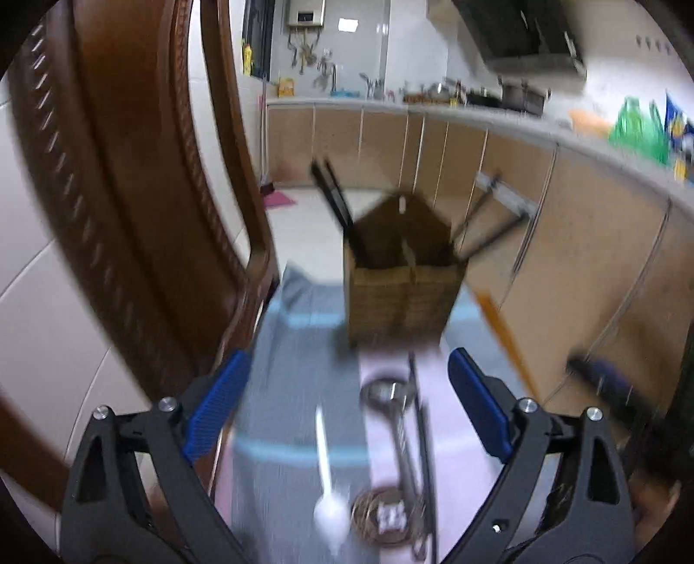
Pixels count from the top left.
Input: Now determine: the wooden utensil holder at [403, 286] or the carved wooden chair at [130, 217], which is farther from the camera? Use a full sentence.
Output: When the wooden utensil holder at [403, 286] and the carved wooden chair at [130, 217] are compared by camera distance, the farther is the wooden utensil holder.
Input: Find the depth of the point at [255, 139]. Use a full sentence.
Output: The camera's distance to the point at [255, 139] comes out to 1.58 m.
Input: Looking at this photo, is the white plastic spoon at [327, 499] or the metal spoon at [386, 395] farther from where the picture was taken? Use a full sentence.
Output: Depth comparison of the white plastic spoon at [327, 499] and the metal spoon at [386, 395]: the farther is the metal spoon.
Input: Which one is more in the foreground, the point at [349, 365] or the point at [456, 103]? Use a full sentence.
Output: Between the point at [349, 365] and the point at [456, 103], the one that comes first in depth is the point at [349, 365].
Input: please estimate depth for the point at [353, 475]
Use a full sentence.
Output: The distance from the camera to the point at [353, 475] is 0.22 m.
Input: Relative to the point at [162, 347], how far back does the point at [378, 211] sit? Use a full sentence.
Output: Relative to the point at [162, 347], the point at [378, 211] is further back by 0.15 m.
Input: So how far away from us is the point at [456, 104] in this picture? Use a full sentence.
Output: The image puts the point at [456, 104] at a depth of 1.54 m.
